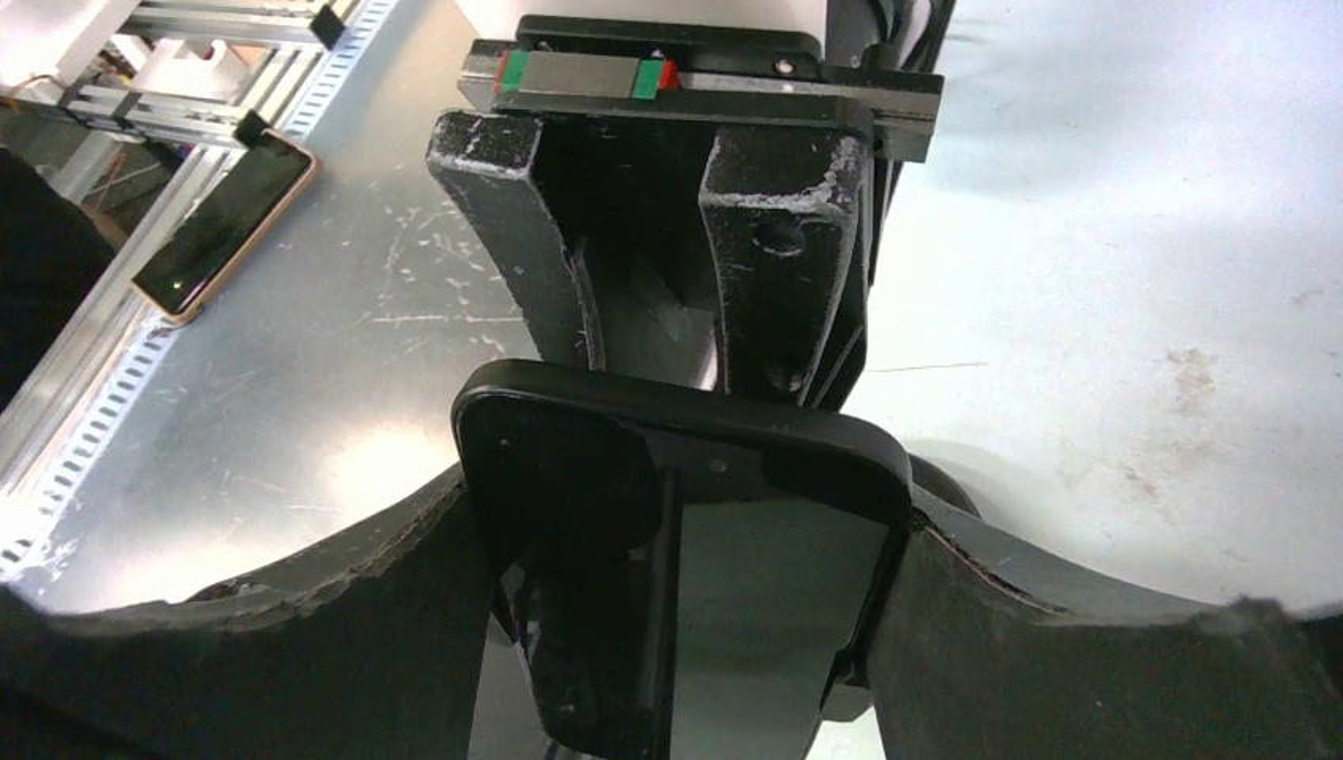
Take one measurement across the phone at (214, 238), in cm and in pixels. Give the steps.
Actual size ≈ 16.3 cm
Opposite edges: (156, 306), (296, 146)
Size in the image = √((296 − 156)² + (306 − 146)²) = 213 px
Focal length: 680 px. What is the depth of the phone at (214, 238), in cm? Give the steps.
Depth = focal length × actual size ÷ size in the image = 680 × 16.3 ÷ 213 = 52.0 cm
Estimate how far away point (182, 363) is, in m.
0.499
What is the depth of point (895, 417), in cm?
35.4
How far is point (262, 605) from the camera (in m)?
0.068
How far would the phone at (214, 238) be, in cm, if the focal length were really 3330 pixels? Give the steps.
Depth = focal length × actual size ÷ size in the image = 3330 × 16.3 ÷ 213 = 254.8 cm
